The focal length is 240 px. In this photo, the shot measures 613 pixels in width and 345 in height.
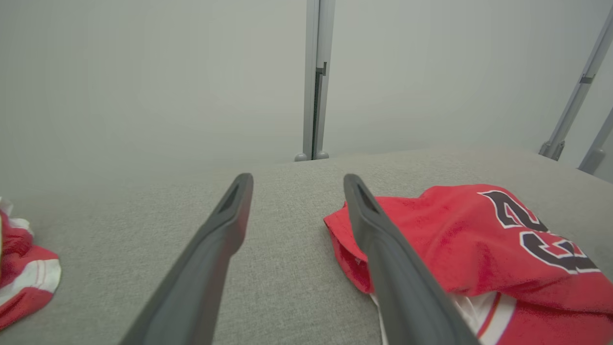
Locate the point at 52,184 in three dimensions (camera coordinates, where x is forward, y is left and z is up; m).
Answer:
(0.572, 0.645, -0.031)

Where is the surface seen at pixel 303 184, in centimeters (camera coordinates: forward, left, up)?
(34.8, 0.5, -1.8)

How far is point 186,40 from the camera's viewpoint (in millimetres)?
509

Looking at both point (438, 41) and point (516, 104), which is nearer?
point (438, 41)

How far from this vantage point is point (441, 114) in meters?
0.784

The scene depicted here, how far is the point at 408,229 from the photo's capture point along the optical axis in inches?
8.48

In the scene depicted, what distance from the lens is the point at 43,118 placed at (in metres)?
0.501

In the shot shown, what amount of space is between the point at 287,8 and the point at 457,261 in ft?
1.939

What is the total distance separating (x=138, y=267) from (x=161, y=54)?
1.600 feet

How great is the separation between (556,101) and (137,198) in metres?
1.376

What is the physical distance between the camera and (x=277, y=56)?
575mm

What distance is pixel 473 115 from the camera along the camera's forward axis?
81.9 cm

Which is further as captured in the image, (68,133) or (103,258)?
(68,133)

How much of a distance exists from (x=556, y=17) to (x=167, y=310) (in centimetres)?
119.4

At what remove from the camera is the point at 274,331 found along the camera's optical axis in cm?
17.2

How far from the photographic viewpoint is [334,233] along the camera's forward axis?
0.728ft

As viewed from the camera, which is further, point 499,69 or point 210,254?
point 499,69
